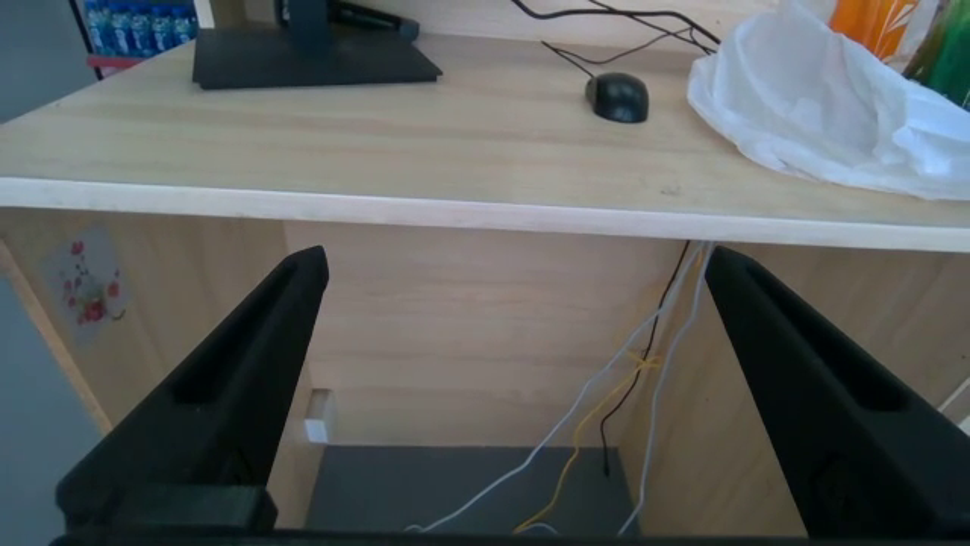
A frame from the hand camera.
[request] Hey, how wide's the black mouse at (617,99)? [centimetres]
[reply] 5.7 centimetres.
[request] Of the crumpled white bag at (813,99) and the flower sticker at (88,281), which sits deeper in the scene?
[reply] The flower sticker.
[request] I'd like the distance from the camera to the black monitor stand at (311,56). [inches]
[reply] 19.4 inches.
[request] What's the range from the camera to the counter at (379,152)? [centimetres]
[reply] 35.0 centimetres.
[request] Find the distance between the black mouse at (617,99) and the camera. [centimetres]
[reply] 44.7 centimetres.
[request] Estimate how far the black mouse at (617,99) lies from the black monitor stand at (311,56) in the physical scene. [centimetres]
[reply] 30.5 centimetres.
